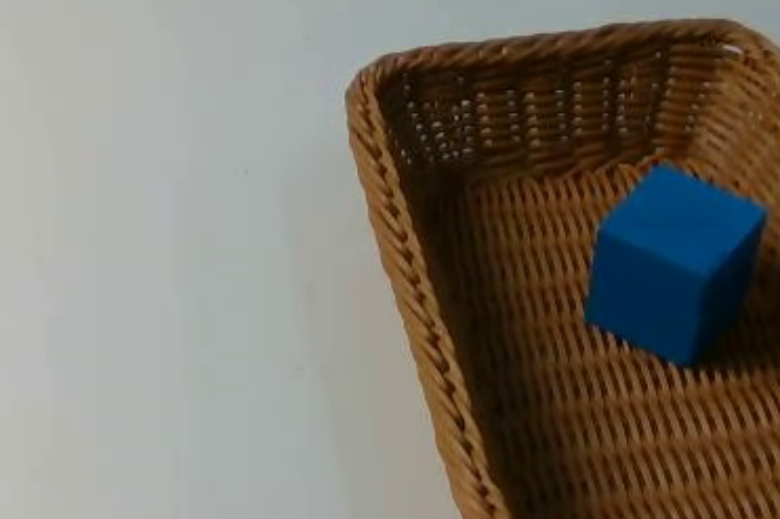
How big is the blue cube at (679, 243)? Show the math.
Physical size ≈ 6.9 cm
Endpoints: (637, 344), (705, 184)
Apparent size = sqrt((705 - 637)^2 + (344 - 184)^2) = 174 px
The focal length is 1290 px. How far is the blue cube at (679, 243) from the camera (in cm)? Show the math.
Depth = focal length * physical size / apparent size = 1290 * 6.9 / 174 = 51.2 cm
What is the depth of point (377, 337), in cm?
55.5
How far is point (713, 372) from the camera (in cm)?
52.4
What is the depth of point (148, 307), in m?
0.568
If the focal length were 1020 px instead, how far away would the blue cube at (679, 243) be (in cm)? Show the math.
Depth = focal length * physical size / apparent size = 1020 * 6.9 / 174 = 40.4 cm
